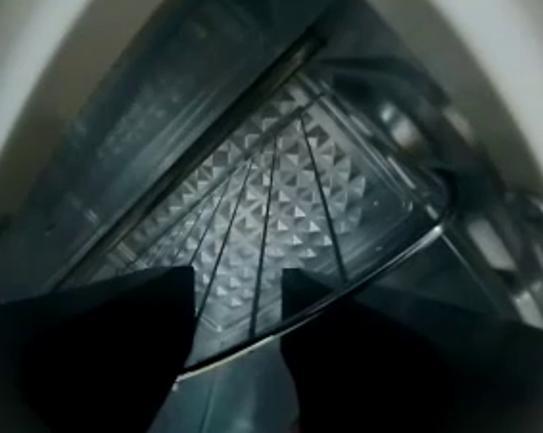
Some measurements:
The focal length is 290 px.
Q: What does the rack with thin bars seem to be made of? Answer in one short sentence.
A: It seems to be made of metal wire.
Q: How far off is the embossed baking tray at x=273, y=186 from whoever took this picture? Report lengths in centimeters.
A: About 28.9 centimetres from the camera.
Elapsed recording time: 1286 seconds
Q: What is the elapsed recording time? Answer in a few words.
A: 1286 seconds
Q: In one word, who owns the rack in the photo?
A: Unknown
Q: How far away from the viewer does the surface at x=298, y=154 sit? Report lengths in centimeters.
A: It's about 27.1 centimetres away.
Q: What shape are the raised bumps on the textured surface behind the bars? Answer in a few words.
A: Small pyramids
